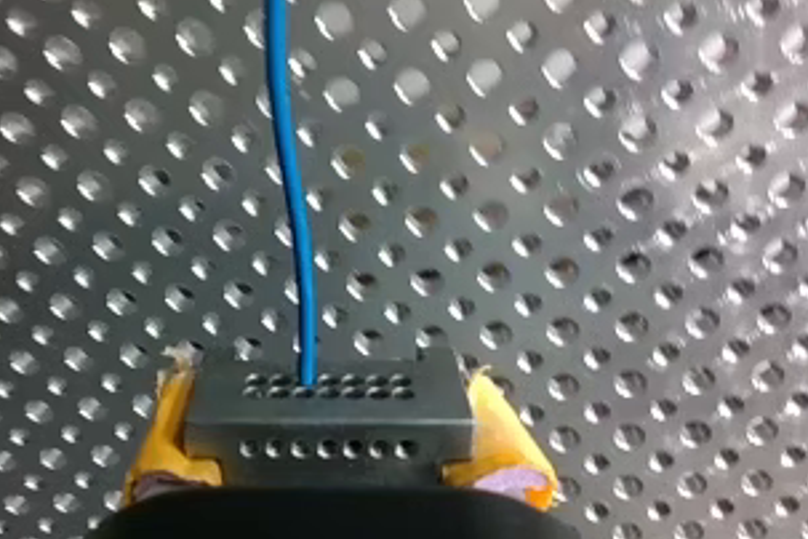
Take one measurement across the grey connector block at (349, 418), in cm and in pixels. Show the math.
Actual size ≈ 4.1 cm
Opposite edges: (187, 421), (470, 417)
Size in pixels = √((470 - 187)² + (421 - 417)²) = 283 px
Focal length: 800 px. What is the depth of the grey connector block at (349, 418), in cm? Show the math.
Distance from the camera = focal length · actual size / size in pixels = 800 · 4.1 / 283 = 11.6 cm
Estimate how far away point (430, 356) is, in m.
0.13
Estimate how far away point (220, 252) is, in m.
0.25
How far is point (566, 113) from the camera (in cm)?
22.4
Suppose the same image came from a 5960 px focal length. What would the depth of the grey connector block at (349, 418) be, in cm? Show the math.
Distance from the camera = focal length · actual size / size in pixels = 5960 · 4.1 / 283 = 86.3 cm
